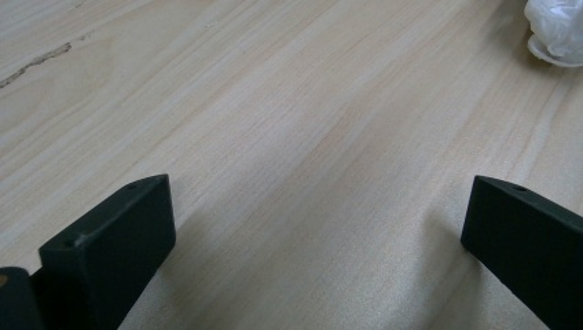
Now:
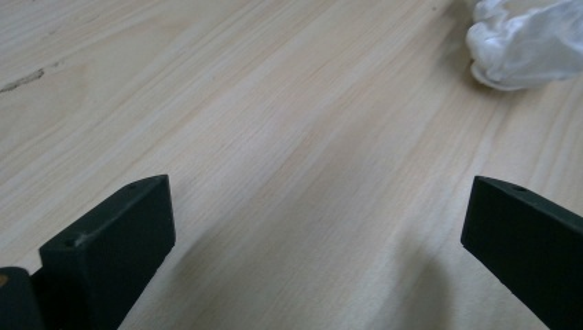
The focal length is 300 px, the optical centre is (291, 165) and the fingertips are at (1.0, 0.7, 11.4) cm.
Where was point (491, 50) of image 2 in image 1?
[556, 20]
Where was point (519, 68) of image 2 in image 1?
out of view
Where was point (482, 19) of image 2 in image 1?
out of view
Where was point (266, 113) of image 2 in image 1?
[300, 90]
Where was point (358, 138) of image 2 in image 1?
[399, 118]
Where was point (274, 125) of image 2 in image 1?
[309, 103]
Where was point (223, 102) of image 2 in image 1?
[254, 78]
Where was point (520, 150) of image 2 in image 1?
out of view
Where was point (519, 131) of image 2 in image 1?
[580, 112]
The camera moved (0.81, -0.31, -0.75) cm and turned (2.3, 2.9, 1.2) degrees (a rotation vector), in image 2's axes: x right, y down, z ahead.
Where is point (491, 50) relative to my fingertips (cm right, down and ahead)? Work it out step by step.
Match in image 1: (556, 20)
Lens distortion: small
Corrected for the turn = (556, 20) rotated by (-2.3, -2.9, -1.2) degrees = (523, 35)
Disparity in x = 523 − 491 = 32 px
Pixels from centre = 523 − 291 = 232 px
Depth = (focal length × move right − pixels from centre × move ahead) ÷ disparity = (300 × 0.81 − 232 × (-0.75)) ÷ 32 = (243 − (-174)) ÷ 32 = 417 ÷ 32 = 13.0 cm
Right of the camera ≈ 8.8 cm
Down from the camera ≈ -5.1 cm
Offset = (right, down, depth) − fingertips = (8.8, -5.1, 13.0) − (1.0, 0.7, 11.4) = (7.8, -5.8, 1.6) cm
Would the fingertips close on that exact spot? no
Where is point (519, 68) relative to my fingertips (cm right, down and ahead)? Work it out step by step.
Match in image 1: out of view, so can't triangulate
Estimated depth ≈ 12.5 cm
Right of the camera = (x − centre x) × depth ÷ focal length = (519 − 291) × 12.5 ÷ 300 = 9.5 cm
Down from the camera = (y − centre y) × depth ÷ focal length = (68 − 165) × 12.5 ÷ 300 = -4.0 cm
Offset = (right, down, depth) − fingertips = (9.5, -4.0, 12.5) − (1.0, 0.7, 11.4) = (8.5, -4.7, 1.1) cm
Would the fingertips close on that exact spot? no
